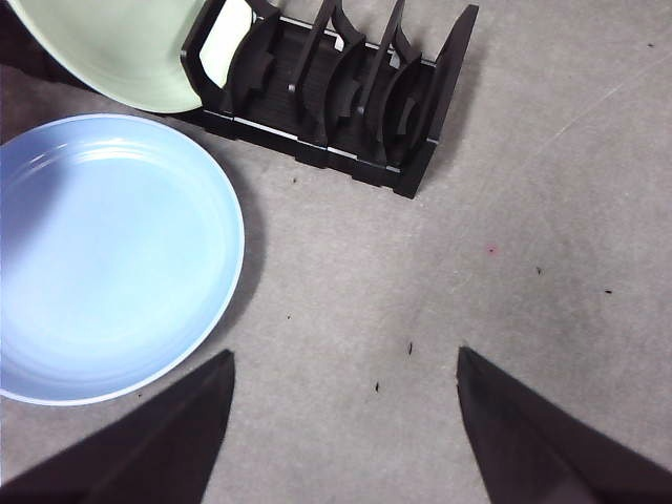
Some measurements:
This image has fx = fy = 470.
> In this image, is the blue plate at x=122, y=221 less than 10 centimetres from the tips of the fingers?
No.
